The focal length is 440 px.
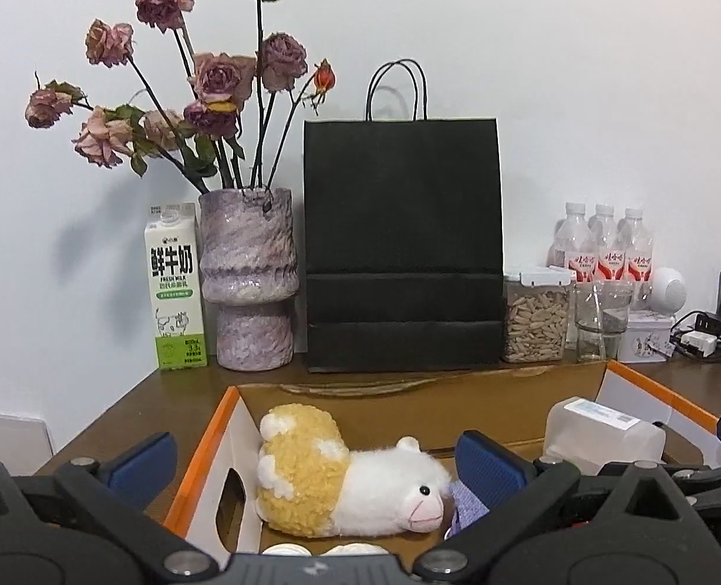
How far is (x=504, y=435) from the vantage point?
13.89 inches

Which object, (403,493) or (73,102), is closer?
(403,493)

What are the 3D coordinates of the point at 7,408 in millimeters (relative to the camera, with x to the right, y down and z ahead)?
(-765, 242, 704)

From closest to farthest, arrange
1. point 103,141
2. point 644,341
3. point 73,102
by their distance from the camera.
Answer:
point 103,141
point 73,102
point 644,341

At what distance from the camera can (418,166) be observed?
0.542m

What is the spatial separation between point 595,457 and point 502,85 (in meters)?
0.584

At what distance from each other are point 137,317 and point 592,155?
2.686ft

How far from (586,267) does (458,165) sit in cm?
26.4

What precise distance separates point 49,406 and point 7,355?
0.480ft

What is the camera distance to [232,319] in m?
0.570

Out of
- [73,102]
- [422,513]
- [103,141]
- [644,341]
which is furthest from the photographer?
[644,341]

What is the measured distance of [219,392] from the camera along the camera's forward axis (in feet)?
1.643

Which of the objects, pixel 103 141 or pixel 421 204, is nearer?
pixel 103 141

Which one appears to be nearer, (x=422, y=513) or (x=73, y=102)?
(x=422, y=513)

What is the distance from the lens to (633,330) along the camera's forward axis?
1.819 ft

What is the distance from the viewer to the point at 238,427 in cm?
28.7

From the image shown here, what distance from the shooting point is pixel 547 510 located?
0.245 ft

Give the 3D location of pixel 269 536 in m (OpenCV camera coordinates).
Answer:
(-0.054, 0.150, 0.236)

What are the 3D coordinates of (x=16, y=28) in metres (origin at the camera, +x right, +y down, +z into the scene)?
(-0.688, -0.581, 0.574)

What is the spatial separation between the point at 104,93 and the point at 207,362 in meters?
0.507

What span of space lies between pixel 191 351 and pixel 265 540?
40.5 centimetres

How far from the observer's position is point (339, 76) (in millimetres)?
621

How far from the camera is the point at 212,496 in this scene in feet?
0.655
